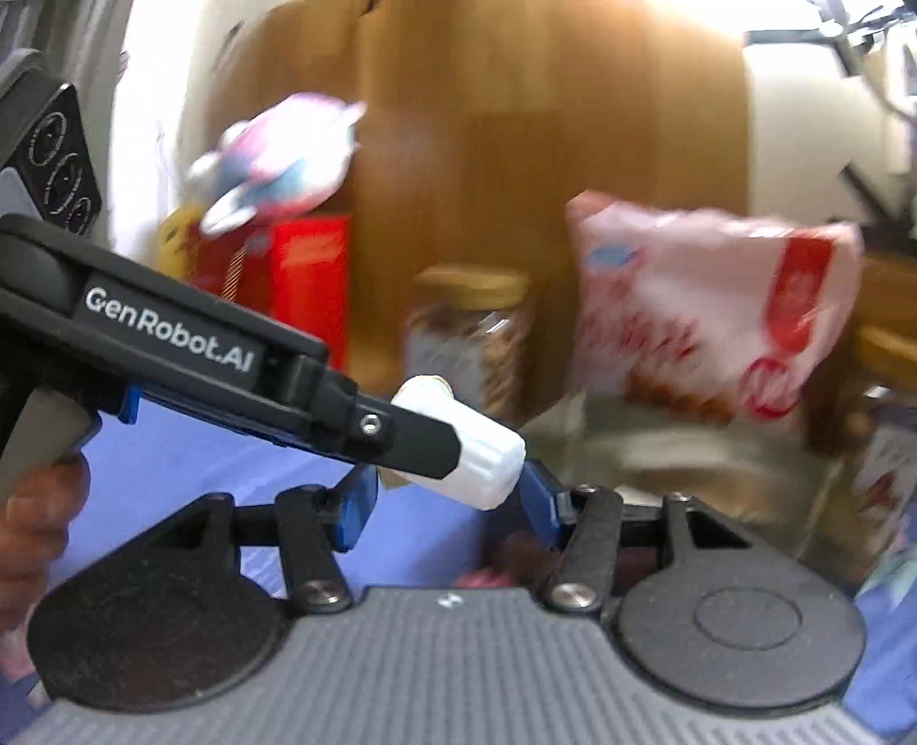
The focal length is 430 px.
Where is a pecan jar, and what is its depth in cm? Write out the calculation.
Pixel: (469, 324)
Edge pixels: (406, 332), (524, 349)
Size in pixels = √((524 − 406)² + (349 − 332)²) = 119 px
Actual size ≈ 9.7 cm
Distance from the camera = focal length × actual size ÷ size in pixels = 430 × 9.7 ÷ 119 = 35.1 cm
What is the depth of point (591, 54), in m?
0.279
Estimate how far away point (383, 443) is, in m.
0.111
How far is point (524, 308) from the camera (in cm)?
34.8
